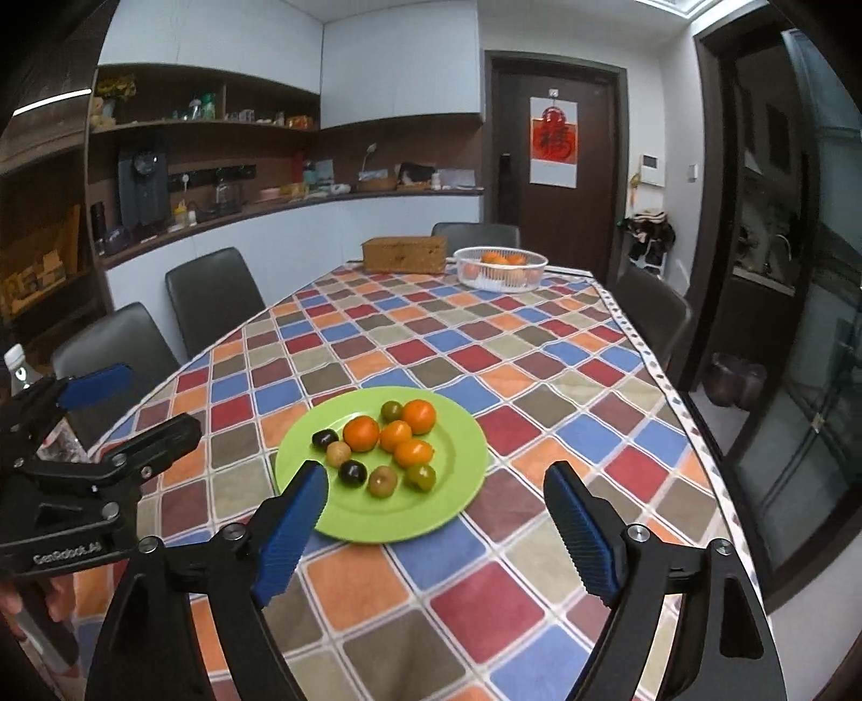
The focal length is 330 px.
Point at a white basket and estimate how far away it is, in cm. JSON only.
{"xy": [500, 267], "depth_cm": 77.7}
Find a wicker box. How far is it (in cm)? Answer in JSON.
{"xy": [404, 253], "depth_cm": 96.6}
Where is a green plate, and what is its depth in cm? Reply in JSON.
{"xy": [458, 463], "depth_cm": 32.5}
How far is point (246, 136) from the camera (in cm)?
135.2
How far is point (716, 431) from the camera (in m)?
1.35
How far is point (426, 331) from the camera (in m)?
0.62
